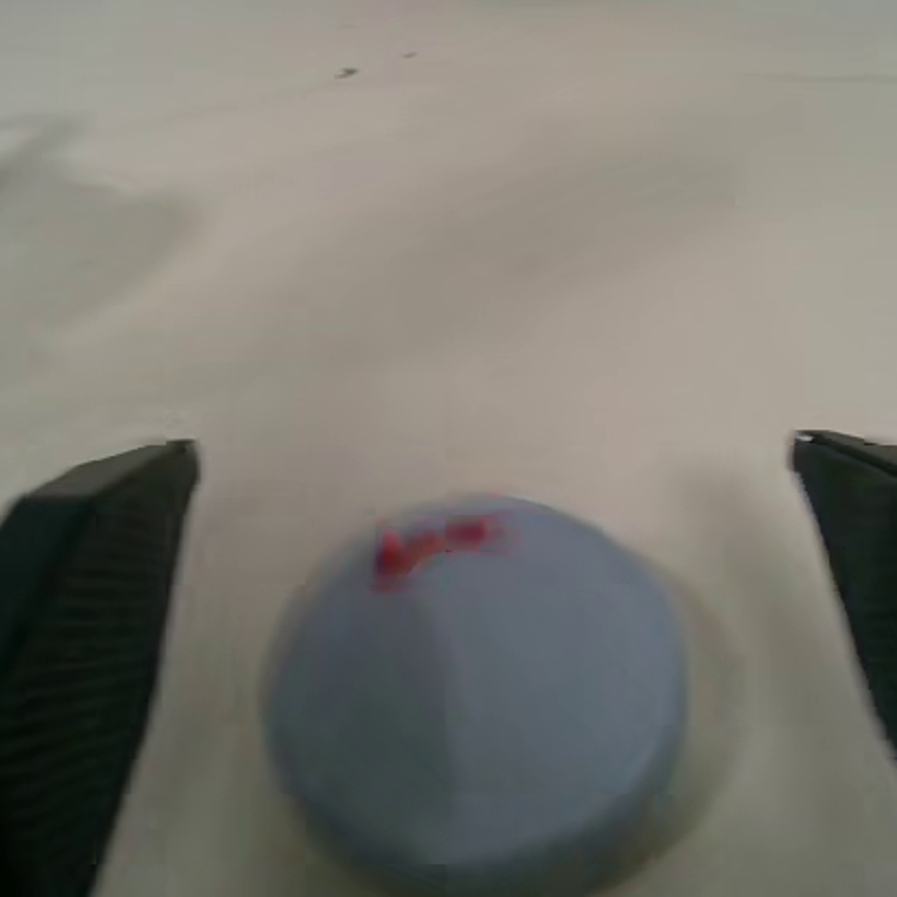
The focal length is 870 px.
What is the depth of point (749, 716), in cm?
9.8
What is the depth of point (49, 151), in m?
0.284
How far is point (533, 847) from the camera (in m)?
0.083
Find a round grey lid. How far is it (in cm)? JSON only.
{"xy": [479, 692], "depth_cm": 9.4}
